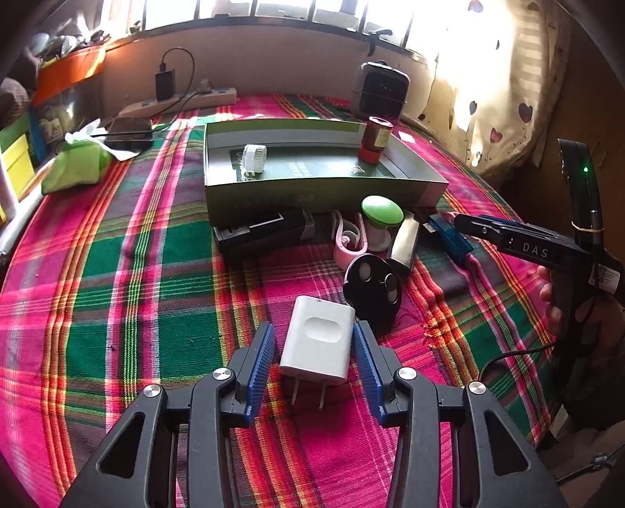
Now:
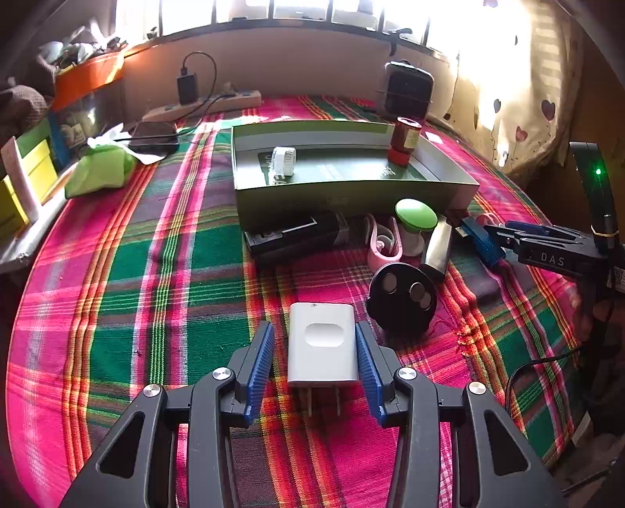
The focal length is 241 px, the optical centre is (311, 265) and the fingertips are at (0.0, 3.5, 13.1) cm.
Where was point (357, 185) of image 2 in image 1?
[325, 182]
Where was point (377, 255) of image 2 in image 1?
[342, 249]
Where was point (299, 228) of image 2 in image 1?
[266, 223]
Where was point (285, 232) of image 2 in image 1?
[252, 227]
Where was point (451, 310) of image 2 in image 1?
[417, 304]
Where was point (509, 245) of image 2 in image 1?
[485, 235]
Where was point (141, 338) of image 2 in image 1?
[115, 333]
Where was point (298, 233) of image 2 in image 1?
[265, 229]
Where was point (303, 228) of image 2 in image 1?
[270, 224]
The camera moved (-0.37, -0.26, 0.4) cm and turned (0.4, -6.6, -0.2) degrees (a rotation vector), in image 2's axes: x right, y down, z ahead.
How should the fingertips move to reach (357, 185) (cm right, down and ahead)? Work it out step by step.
Same point in image 1: (325, 182)
Lens distortion: small
Corrected for the turn = (325, 182) rotated by (-0.4, 6.6, 0.2) degrees = (353, 183)
Disparity in x = 353 - 357 = -4 px, too small to triangulate
Depth by eye ≈ 16.6 cm
Right of the camera ≈ 3.3 cm
Down from the camera ≈ -5.8 cm
Offset = (right, down, depth) - fingertips = (3.3, -5.8, 16.6) - (0.0, 3.5, 13.1) = (3.3, -9.3, 3.5) cm
Between the fingers? no
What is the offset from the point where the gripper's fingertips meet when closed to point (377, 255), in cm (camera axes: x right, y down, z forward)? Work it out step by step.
Same point in image 1: (342, 249)
Lens distortion: small
Corrected for the turn = (342, 249) rotated by (-0.4, 6.6, 0.2) degrees = (371, 251)
Disparity in x = 371 - 377 = -6 px, too small to triangulate
Depth by eye ≈ 14.8 cm
Right of the camera = (x - centre x) × depth / focal length = (377 - 311) × 14.8 / 241 = 4.1 cm
Down from the camera = (y - centre y) × depth / focal length = (255 - 265) × 14.8 / 241 = -0.6 cm
Offset = (right, down, depth) - fingertips = (4.1, -0.6, 14.8) - (0.0, 3.5, 13.1) = (4.1, -4.1, 1.7) cm
Between the fingers? no
